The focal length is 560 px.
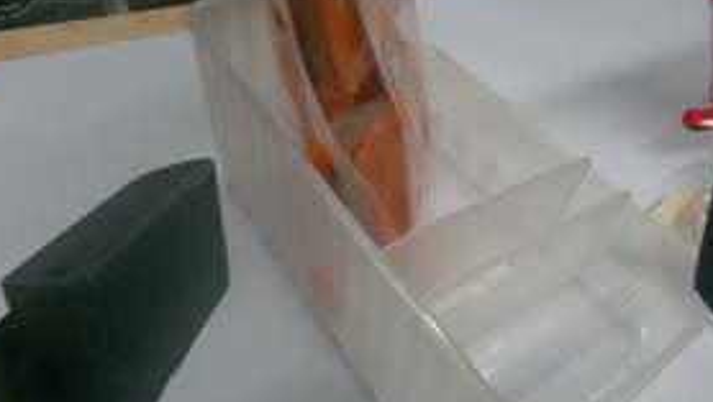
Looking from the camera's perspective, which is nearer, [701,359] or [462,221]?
[462,221]

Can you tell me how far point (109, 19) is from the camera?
1.509ft

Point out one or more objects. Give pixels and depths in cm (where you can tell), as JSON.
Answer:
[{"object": "clear plastic bin", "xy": [460, 331]}, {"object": "tall orange snack bag", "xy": [350, 62], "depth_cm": 18.1}]

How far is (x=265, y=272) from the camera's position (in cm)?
26.6

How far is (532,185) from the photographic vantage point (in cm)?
22.4

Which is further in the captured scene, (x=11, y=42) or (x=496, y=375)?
(x=11, y=42)

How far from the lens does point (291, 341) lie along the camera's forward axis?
0.240 m

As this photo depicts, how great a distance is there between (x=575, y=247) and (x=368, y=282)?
11.8 centimetres

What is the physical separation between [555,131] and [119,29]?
1.091 feet

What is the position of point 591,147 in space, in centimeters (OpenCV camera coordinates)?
(15.6, -3.6, 35.4)

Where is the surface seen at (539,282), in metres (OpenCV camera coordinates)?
(0.083, 0.037, 0.244)

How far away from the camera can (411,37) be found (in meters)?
0.272

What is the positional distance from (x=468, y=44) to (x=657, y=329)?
27.5 centimetres

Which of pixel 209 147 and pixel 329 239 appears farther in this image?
pixel 209 147

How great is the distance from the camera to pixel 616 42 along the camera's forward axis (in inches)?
18.31

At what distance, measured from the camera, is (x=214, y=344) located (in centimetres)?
23.8

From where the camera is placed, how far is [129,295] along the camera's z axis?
7.2 centimetres

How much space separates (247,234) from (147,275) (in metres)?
0.209
